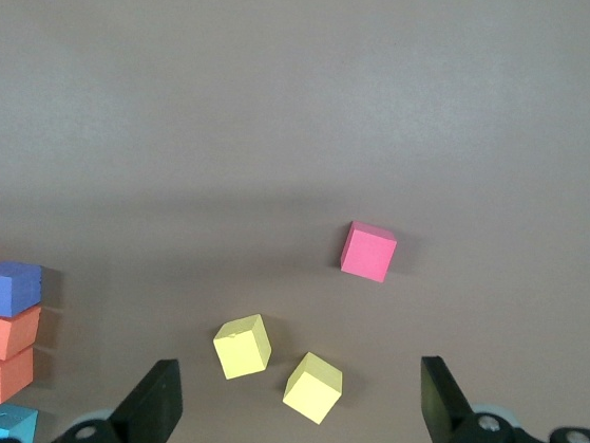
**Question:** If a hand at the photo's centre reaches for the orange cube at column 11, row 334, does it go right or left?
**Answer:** Left

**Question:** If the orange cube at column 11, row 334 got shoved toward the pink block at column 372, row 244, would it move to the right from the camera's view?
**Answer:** Yes

